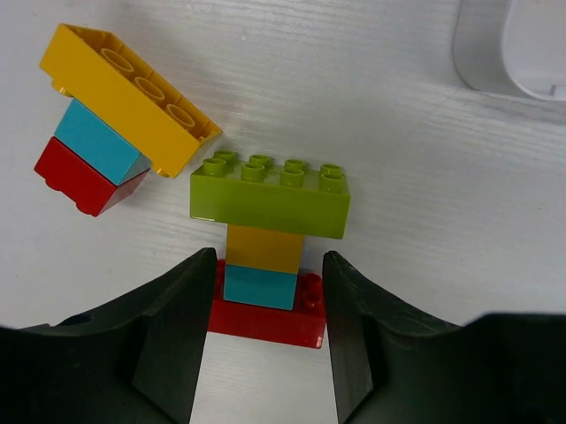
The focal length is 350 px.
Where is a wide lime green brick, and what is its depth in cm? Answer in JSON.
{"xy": [289, 198], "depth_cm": 13.2}
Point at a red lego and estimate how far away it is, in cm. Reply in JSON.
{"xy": [299, 327], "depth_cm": 15.5}
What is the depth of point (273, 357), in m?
0.206
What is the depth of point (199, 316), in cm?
12.2
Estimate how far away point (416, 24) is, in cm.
13.3
